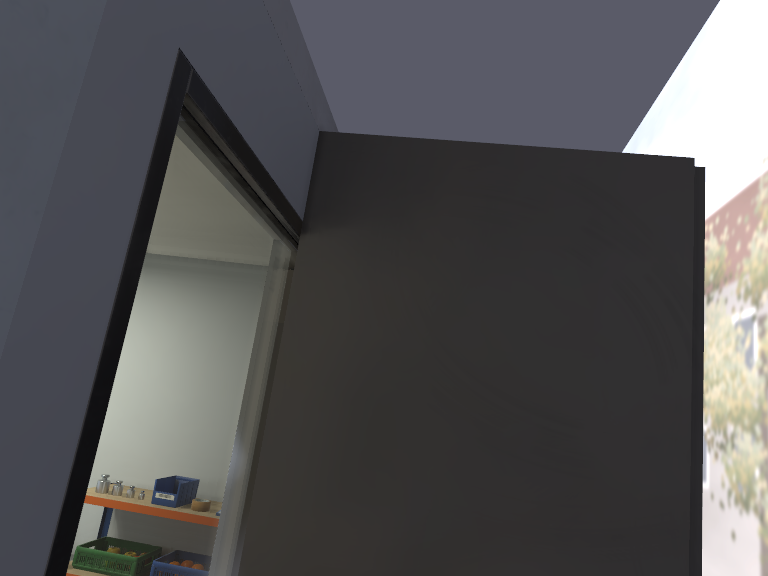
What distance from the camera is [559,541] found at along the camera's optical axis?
136.0cm

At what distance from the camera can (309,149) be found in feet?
5.349

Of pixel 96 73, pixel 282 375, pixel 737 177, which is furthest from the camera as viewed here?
pixel 737 177

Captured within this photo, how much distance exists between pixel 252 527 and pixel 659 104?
3439 millimetres

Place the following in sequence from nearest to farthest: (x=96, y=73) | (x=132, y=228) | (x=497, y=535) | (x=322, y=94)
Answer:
(x=96, y=73) < (x=132, y=228) < (x=497, y=535) < (x=322, y=94)

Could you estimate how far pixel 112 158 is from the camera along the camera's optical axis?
75.2 cm

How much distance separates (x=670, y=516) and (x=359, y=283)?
99.0cm

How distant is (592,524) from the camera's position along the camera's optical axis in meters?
1.361

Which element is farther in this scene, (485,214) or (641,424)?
(485,214)

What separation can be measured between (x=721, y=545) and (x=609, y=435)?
1.223m

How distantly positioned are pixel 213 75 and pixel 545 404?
1.103 metres

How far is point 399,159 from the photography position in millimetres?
1656

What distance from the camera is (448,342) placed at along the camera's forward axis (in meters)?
1.508

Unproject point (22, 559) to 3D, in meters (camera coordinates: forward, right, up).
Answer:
(0.669, -0.441, -0.331)

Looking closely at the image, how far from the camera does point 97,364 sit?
2.523ft

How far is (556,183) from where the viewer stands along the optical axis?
62.32 inches

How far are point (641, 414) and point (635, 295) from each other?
314 millimetres

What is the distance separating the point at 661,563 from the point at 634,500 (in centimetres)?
15.0

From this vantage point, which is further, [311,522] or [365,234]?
[365,234]

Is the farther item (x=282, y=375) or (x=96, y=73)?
(x=282, y=375)

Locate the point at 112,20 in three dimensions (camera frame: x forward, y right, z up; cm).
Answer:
(72.2, -35.7, 35.2)

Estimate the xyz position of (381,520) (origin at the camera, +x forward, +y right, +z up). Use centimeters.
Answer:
(141.7, -0.6, -60.1)

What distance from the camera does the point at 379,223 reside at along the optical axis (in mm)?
1614
